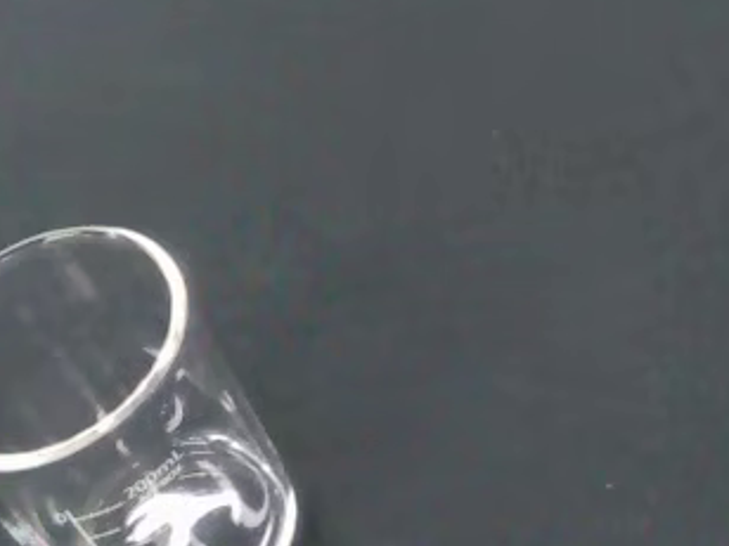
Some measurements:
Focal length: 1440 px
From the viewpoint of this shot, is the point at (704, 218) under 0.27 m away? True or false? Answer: false
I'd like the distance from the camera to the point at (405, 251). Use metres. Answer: 0.460
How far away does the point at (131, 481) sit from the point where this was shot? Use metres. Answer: 0.341
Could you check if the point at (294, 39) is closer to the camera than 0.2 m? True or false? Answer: false
